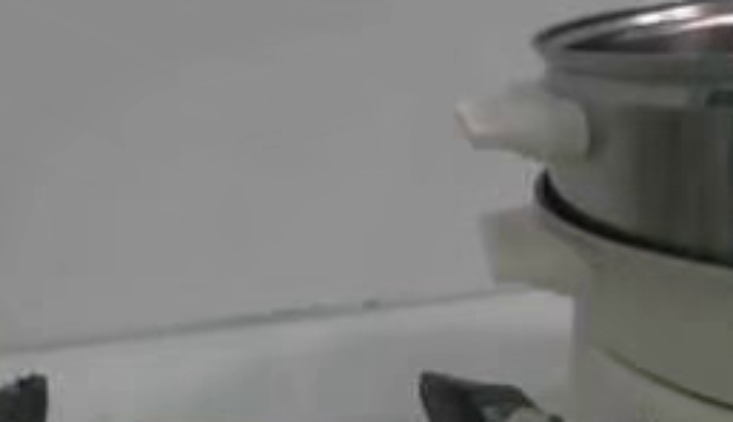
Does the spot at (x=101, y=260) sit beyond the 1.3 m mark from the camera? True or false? False.
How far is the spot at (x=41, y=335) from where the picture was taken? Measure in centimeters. 71.6
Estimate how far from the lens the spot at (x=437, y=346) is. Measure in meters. 0.674
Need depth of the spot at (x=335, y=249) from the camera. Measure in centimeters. 73.5
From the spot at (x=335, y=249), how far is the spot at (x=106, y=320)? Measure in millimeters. 188
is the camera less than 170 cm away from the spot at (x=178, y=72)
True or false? True.
